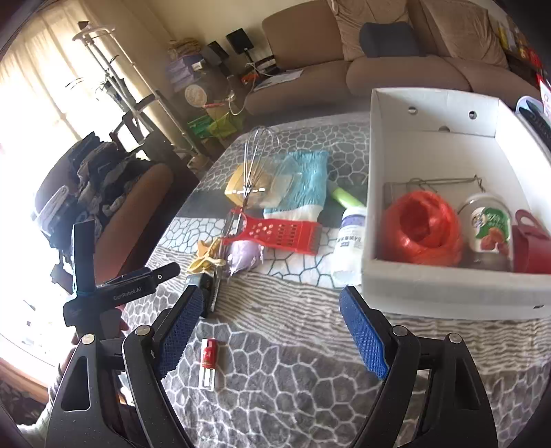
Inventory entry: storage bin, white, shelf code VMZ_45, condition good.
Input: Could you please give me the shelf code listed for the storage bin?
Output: VMZ_45
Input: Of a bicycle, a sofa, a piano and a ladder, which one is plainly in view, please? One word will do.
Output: Sofa
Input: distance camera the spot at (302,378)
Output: 201 millimeters
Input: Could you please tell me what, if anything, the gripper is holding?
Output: The gripper isn't holding anything.
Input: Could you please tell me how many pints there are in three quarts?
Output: There are six pints in three quarts.
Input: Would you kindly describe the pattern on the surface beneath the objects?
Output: Grey and white, stone-like mottling
